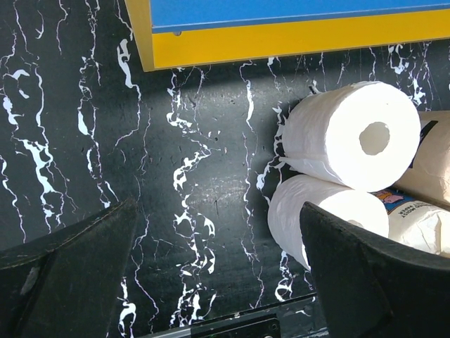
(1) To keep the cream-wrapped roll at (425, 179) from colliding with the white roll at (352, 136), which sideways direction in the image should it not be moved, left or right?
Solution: Left
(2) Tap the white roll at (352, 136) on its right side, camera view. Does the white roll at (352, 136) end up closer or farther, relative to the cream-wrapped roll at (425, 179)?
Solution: Farther
